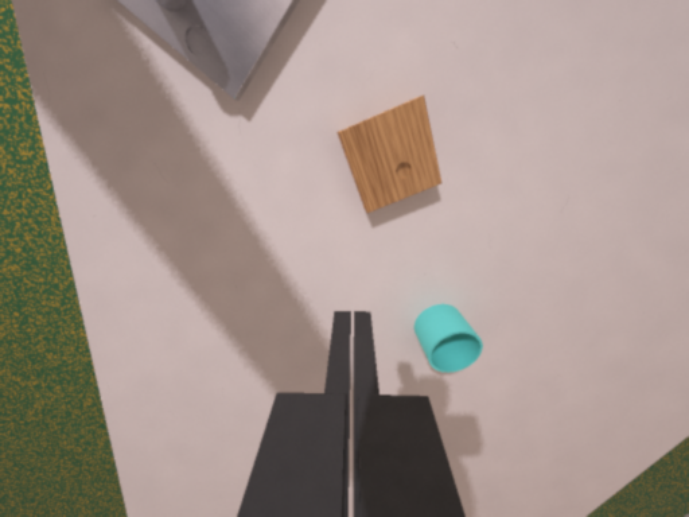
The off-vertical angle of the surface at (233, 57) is 90 deg.
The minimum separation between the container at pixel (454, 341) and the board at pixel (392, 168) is 13.2 centimetres.
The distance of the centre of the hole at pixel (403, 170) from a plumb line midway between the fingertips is 6.8 centimetres.
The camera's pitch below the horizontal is 64 deg.
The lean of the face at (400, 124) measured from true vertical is 90 deg.
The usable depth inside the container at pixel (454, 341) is 4.0 centimetres.
